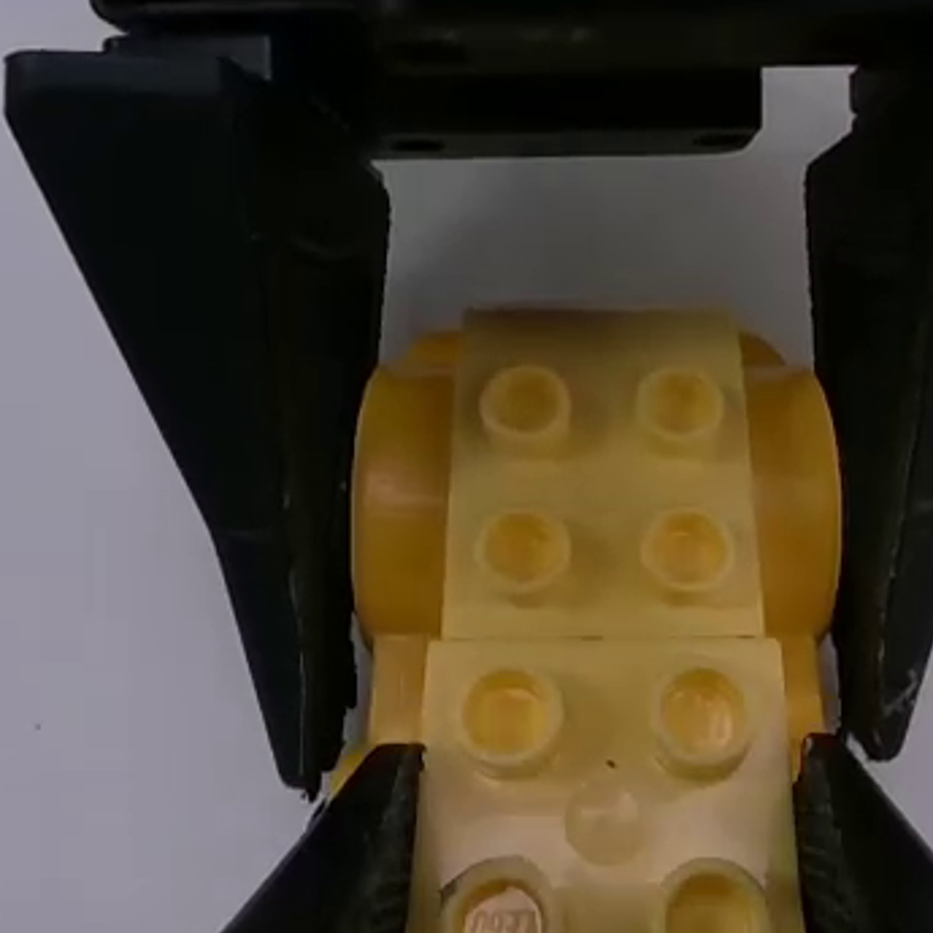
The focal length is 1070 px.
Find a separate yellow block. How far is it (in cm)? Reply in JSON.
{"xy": [607, 901], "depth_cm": 8.3}
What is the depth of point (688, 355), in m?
0.117
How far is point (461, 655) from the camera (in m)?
0.093
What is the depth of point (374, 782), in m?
0.083
